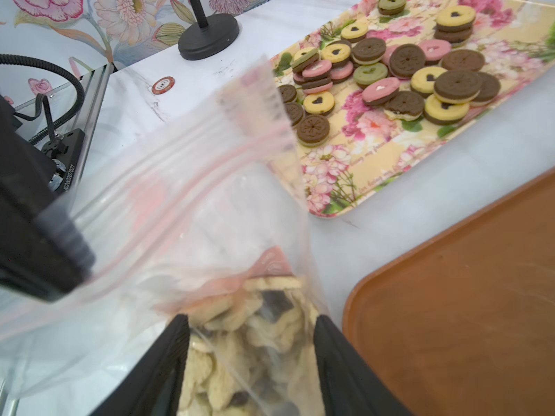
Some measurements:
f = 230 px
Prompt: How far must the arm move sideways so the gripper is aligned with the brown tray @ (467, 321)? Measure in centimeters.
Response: The left-right offset of the brown tray @ (467, 321) with respect to the end effector is 11.8 cm right.

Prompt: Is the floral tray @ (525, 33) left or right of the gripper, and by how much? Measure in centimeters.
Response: For the fingers to line up with the floral tray @ (525, 33), the hand should shift 25.7 cm right.

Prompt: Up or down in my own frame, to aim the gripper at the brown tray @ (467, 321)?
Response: For pointing at the brown tray @ (467, 321), the required vertical shift in the gripper's own frame is down.

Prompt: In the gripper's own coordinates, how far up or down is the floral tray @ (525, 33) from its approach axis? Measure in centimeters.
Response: For the arm to point straight at the floral tray @ (525, 33), its up/down shift in the gripper's own frame is 12.0 cm up.

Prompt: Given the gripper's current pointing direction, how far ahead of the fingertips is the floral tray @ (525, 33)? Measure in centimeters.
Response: The floral tray @ (525, 33) lies ahead of the gripper tips, along the gripper axis, by 20.0 cm.

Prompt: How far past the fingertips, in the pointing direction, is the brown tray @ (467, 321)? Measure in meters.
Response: Depth-wise, along the approach, the brown tray @ (467, 321) lies in front of the fingers by 0.024 m.

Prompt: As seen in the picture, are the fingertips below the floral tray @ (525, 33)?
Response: Yes.

